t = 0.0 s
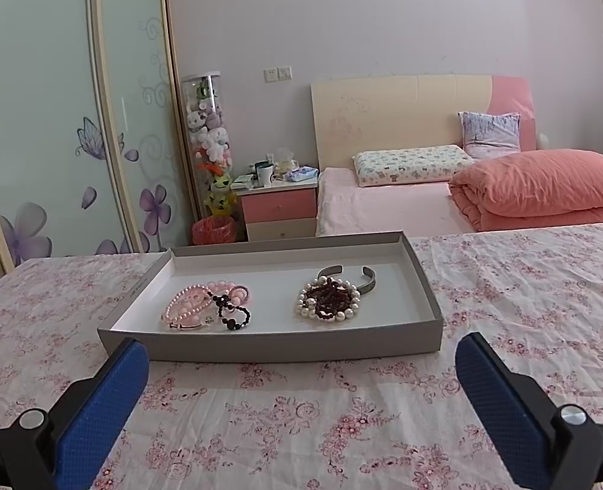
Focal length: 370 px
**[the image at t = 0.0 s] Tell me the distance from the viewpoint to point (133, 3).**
1.60 metres

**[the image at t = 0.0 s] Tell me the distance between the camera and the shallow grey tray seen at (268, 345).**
0.30 metres

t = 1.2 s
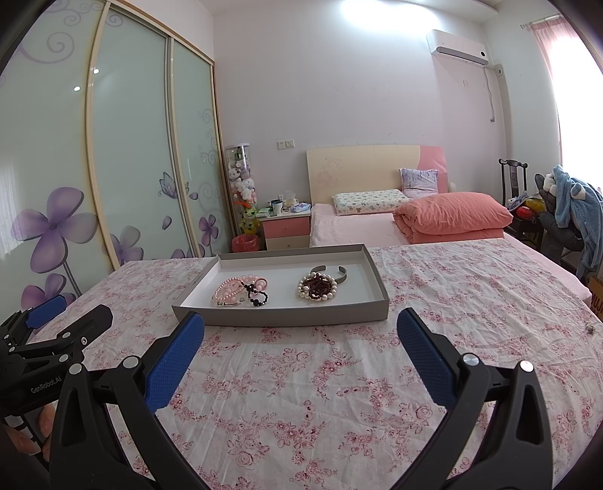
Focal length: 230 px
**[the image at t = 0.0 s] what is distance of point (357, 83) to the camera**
2.09 metres

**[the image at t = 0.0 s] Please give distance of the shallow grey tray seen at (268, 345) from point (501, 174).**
1.16 metres

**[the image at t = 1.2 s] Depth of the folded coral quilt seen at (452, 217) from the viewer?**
1.06 metres

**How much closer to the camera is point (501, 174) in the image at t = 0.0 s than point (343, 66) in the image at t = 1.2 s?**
0.70 metres

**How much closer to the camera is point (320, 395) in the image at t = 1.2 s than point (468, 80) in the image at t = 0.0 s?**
1.81 metres

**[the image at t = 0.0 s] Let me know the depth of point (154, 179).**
1.94 metres

